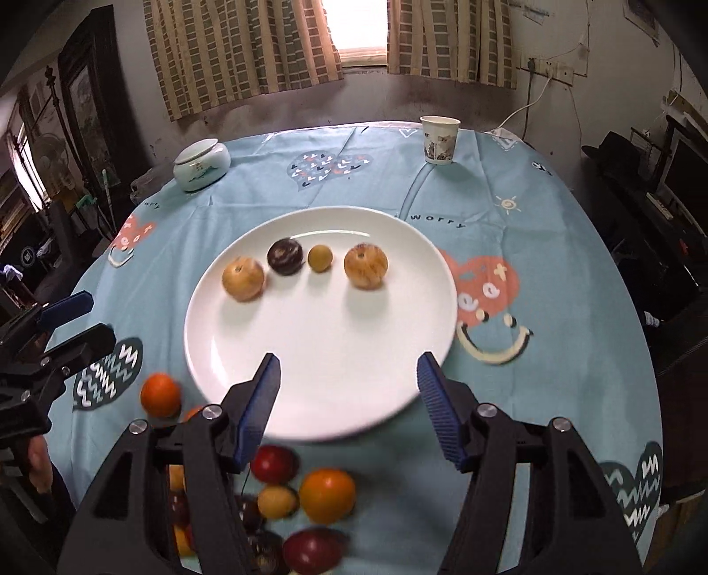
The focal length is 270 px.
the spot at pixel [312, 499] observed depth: 13 centimetres
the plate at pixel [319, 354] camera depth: 23 centimetres
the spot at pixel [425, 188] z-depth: 38 centimetres
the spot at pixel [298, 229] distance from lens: 32 centimetres
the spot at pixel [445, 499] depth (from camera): 14 centimetres
